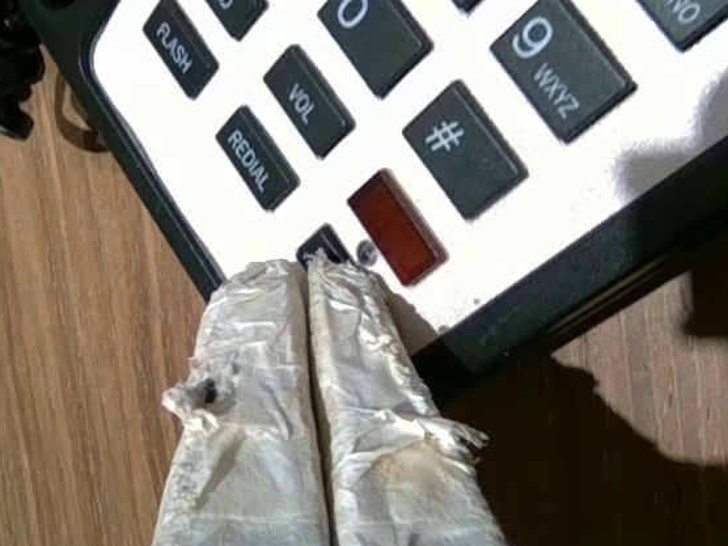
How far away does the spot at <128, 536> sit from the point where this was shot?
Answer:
The camera is 19.2 cm from the spot at <128, 536>.
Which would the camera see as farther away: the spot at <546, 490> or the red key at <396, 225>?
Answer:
The spot at <546, 490> is the more distant one.
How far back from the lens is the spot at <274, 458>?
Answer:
8.5 cm, roughly.
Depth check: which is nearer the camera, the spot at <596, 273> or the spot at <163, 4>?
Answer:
the spot at <596, 273>
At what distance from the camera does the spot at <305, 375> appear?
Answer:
I'd estimate 9.9 cm.
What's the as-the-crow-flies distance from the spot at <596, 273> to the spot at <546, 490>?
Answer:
Approximately 6.1 cm.
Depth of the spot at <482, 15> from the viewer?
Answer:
10.7 cm, roughly.
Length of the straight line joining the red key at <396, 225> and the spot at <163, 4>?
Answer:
Looks like 5.2 cm.
